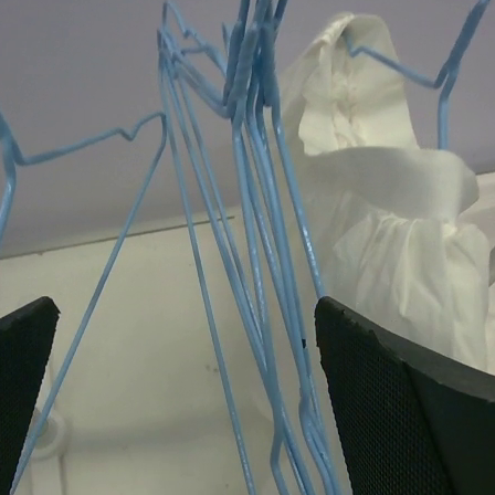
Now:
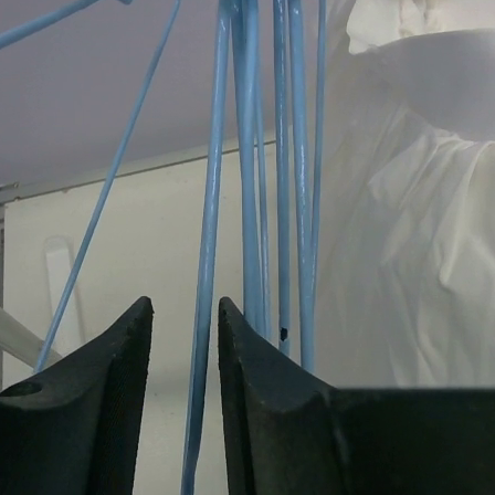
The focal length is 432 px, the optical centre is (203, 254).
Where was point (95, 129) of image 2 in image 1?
[74, 198]
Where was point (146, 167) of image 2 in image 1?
[119, 234]
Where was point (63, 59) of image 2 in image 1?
[54, 136]
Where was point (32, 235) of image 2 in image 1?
[6, 295]
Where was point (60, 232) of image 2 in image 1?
[34, 292]
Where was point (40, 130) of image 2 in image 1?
[22, 197]
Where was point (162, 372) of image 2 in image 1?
[133, 427]
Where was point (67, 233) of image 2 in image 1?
[41, 293]
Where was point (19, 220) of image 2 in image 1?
out of view
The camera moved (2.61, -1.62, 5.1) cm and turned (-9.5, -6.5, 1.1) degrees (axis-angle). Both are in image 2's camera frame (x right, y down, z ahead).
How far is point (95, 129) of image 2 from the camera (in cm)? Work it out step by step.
Match in image 1: (74, 198)
Lens distortion: small
With the camera's turn undone = (74, 198) rotated by (9.5, 6.5, -1.1) degrees = (121, 128)
Disparity in x = 121 - 95 = 26 px
Pixels from centre = 121 - 203 = -82 px
Depth = (focal length · move right - pixels from centre · move ahead) / disparity = (432 · 2.61 - (-82) · 5.1) / 26 = (1127.52 - (-418.2)) / 26 = 1545.72 / 26 = 59.5 cm
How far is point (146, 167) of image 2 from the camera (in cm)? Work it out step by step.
Match in image 1: (119, 234)
Lens distortion: small
With the camera's turn undone = (119, 234) rotated by (9.5, 6.5, -1.1) degrees = (167, 163)
Disparity in x = 167 - 146 = 21 px
Pixels from centre = 167 - 203 = -36 px
Depth = (focal length · move right - pixels from centre · move ahead) / disparity = (432 · 2.61 - (-36) · 5.1) / 21 = (1127.52 - (-183.6)) / 21 = 1311.12 / 21 = 62.4 cm
